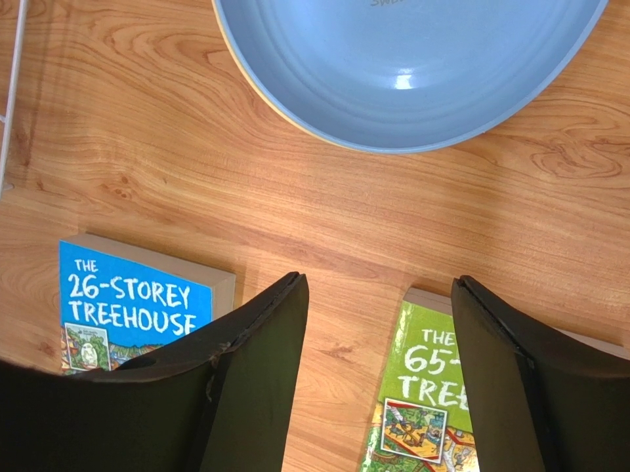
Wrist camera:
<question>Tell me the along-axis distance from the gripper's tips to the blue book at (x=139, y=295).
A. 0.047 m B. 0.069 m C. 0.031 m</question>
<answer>B</answer>
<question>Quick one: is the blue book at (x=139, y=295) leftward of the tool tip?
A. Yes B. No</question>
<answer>A</answer>
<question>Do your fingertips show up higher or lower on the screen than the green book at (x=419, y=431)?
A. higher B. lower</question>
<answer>A</answer>
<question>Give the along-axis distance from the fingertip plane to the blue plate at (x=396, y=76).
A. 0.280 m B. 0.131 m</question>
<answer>B</answer>
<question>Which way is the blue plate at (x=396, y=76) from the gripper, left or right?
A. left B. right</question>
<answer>B</answer>
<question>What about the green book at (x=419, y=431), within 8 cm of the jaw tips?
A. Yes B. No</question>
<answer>B</answer>
